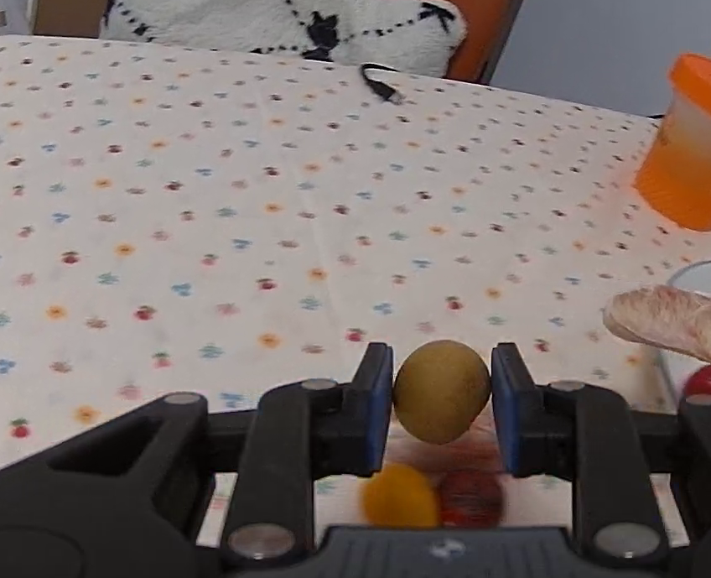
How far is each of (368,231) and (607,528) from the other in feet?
0.863

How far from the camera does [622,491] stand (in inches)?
2.78

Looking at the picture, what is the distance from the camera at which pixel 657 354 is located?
0.300 m

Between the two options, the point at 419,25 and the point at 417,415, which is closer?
the point at 417,415

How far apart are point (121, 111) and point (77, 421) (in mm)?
211

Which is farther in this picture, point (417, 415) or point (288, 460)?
point (417, 415)

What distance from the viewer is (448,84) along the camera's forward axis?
483mm

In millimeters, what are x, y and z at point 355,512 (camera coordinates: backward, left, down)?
(-207, 2, 77)

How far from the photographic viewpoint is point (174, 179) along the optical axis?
1.028ft

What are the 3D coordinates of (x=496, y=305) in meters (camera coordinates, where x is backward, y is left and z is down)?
(-0.301, -0.069, 0.009)

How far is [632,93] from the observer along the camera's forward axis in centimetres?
125.8

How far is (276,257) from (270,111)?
0.137m

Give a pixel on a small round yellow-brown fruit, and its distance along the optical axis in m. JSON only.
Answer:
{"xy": [441, 389], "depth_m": 0.140}

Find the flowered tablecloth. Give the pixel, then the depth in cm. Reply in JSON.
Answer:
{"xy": [116, 196], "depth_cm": 29.2}

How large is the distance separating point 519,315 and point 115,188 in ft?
0.694

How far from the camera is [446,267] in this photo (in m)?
0.313

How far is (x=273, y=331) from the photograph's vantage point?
0.847ft

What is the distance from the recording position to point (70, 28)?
4.500 ft

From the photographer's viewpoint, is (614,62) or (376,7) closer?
(376,7)
